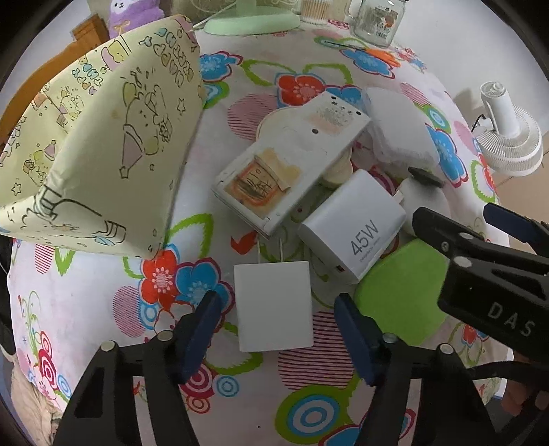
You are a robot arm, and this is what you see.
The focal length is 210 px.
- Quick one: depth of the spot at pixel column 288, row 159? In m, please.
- It's about 0.114 meters away.
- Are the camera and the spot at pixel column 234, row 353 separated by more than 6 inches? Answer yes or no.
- No
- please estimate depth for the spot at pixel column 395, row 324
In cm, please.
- Looks like 11.8 centimeters.
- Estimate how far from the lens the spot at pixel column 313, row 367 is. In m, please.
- It's 0.116 meters away.
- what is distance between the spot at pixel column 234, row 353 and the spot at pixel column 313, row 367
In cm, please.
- roughly 5.1 centimeters
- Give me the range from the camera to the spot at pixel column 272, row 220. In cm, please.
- I'd estimate 10.6 centimeters.
